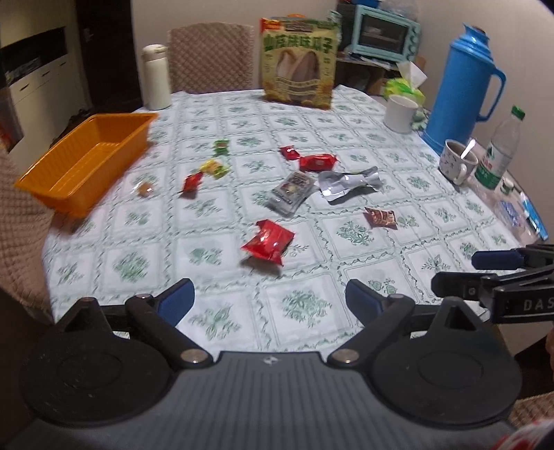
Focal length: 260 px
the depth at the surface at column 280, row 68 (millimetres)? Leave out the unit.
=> 580
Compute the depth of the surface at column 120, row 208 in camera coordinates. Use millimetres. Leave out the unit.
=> 357
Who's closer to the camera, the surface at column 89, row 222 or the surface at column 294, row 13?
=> surface at column 89, row 222
